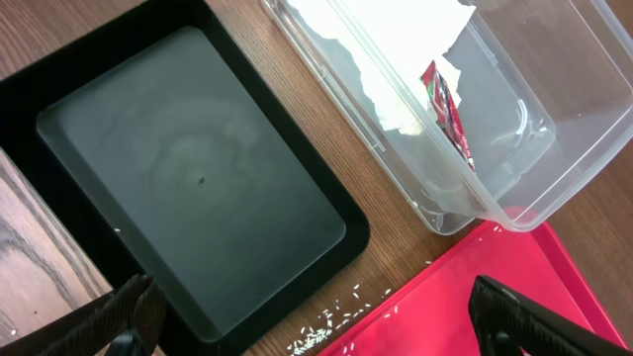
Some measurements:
[request] Teleop check — nudging the hand 10 cm forward, would it still be short of the black tray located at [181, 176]? Yes or no?
[reply] Yes
[request] Teleop check — nudging the hand 40 cm forward, would it still be short of the red wrapper? Yes or no?
[reply] No
[request] How far should the hand move laterally to line up with the red wrapper? Tell me briefly.
[reply] Around 10.9 cm right.
[request] What's the left-right separation from the fingertips to the black tray? Tell me briefly.
[reply] Best guess: 12.2 cm left.
